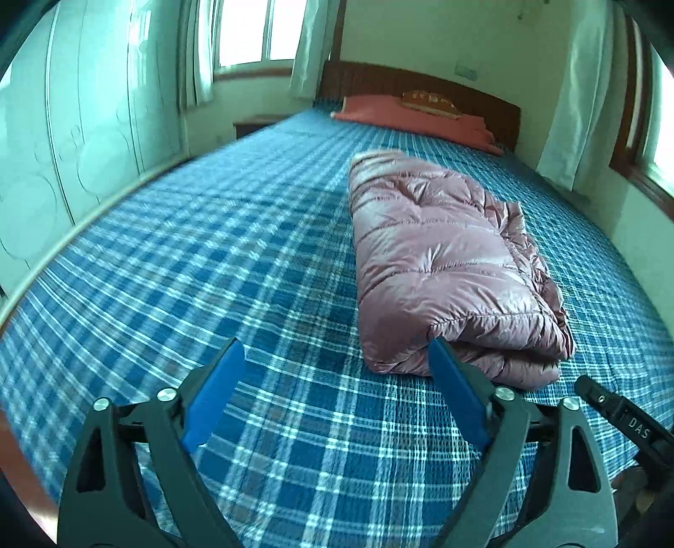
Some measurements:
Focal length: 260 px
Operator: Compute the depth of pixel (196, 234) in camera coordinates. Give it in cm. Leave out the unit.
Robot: 32.5
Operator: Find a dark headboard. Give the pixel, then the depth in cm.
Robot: (421, 84), 135.3 cm
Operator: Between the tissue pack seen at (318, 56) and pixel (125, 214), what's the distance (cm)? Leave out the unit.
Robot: tissue pack not found
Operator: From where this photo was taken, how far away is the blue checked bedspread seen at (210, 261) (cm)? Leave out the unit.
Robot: 29.1
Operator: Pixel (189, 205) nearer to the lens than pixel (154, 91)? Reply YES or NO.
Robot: YES
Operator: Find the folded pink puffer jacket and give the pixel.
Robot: (438, 261)
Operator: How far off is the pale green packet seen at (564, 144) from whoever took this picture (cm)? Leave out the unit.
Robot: not found
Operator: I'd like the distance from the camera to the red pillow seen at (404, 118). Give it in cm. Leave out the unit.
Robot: 118.2
